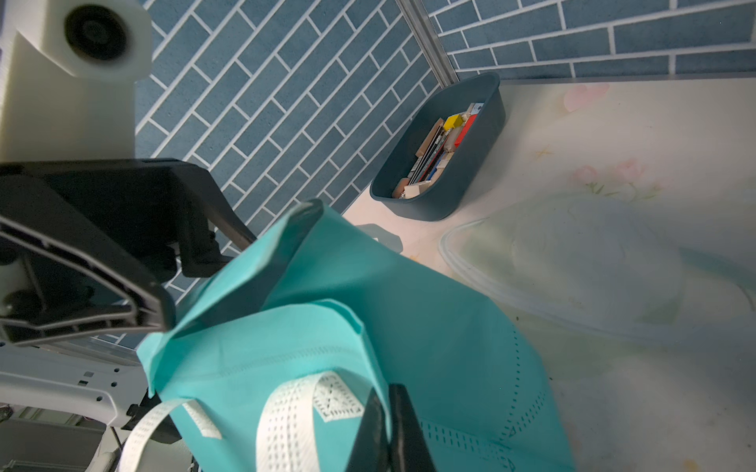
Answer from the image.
1. What is the Euclidean distance from the gripper fingertips to the dark bin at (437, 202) in cm?
31.5cm
